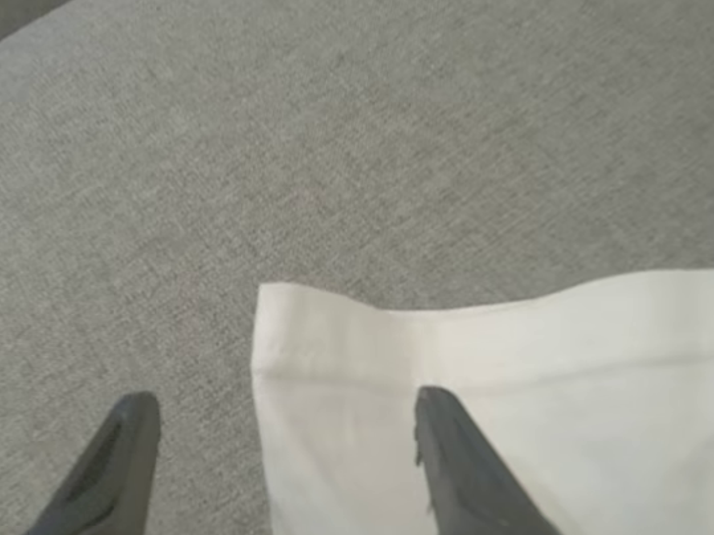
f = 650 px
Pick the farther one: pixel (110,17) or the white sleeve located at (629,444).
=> pixel (110,17)
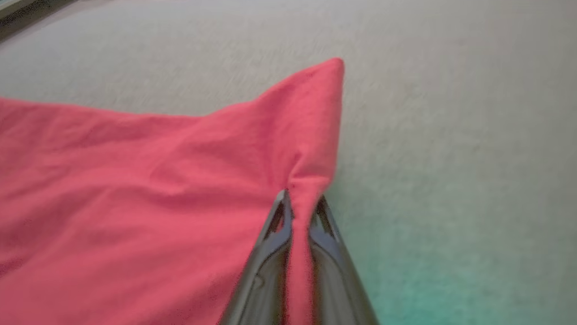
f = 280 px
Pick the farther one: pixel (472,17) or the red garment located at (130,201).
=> pixel (472,17)
